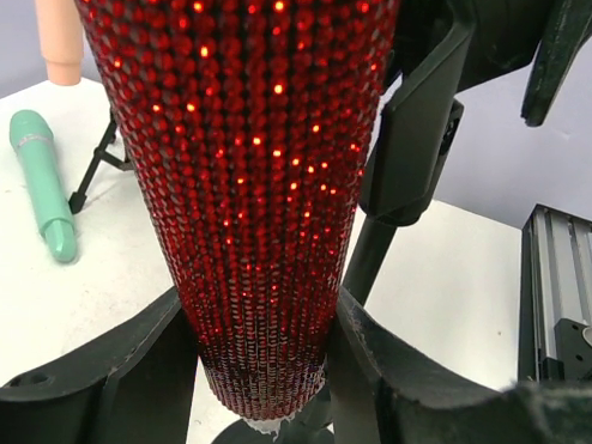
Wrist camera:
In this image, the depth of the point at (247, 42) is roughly 2 inches.
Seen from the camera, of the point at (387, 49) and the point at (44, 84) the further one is the point at (44, 84).
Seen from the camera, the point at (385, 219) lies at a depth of 6 inches.
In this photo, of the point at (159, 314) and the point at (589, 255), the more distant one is the point at (589, 255).
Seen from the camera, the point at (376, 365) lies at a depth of 3 inches.
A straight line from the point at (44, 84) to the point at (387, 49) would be 30 inches long.
